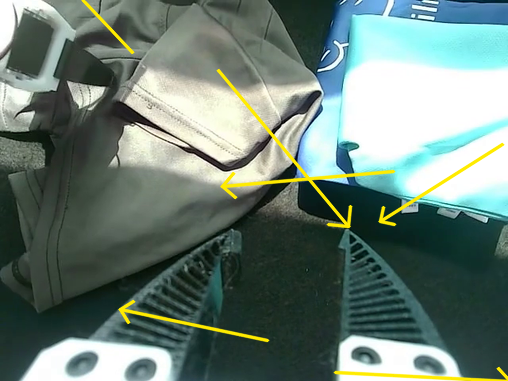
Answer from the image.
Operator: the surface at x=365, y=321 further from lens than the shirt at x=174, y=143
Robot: No
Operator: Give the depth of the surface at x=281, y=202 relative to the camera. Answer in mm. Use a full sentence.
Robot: The surface at x=281, y=202 is at a depth of 312 mm.
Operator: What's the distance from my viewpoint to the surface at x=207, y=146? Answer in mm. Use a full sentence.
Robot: The depth of the surface at x=207, y=146 is 294 mm.
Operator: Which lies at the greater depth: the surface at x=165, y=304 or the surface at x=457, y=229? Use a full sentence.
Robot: Ranking the surface at x=165, y=304 and the surface at x=457, y=229 by depth, the farther comes out as the surface at x=457, y=229.
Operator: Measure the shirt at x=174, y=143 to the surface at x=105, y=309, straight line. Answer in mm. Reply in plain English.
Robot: Straight-line distance, the shirt at x=174, y=143 to the surface at x=105, y=309: 147 mm.
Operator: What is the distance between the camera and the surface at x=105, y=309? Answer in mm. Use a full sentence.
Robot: Along the camera's viewing axis, the surface at x=105, y=309 is 293 mm out.
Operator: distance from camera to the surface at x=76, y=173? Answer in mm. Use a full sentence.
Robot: In this image, the depth of the surface at x=76, y=173 is roughly 292 mm.
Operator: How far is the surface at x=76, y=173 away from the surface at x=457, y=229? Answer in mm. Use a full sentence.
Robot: The vector from the surface at x=76, y=173 to the surface at x=457, y=229 has a length of 324 mm.
